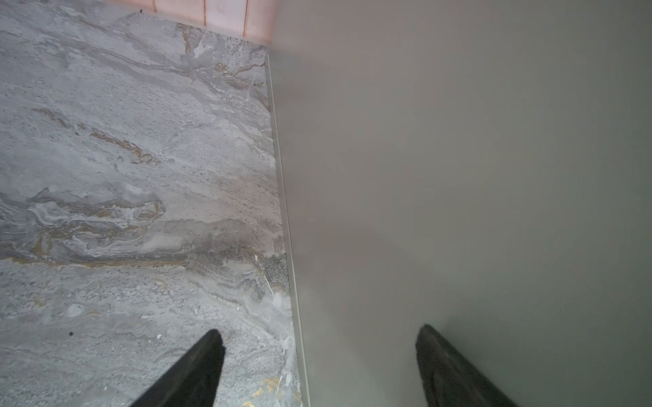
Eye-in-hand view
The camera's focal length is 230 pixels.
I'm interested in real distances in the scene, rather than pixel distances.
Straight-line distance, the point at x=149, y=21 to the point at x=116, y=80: 0.118 m.
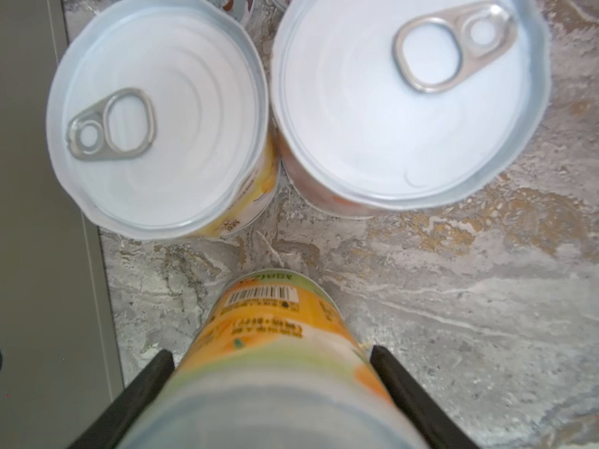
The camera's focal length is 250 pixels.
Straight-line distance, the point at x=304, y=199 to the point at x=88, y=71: 0.100 m.
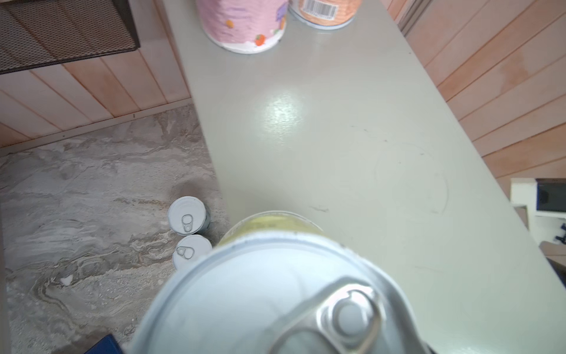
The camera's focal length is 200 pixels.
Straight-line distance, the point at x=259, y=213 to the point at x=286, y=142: 0.053 m.
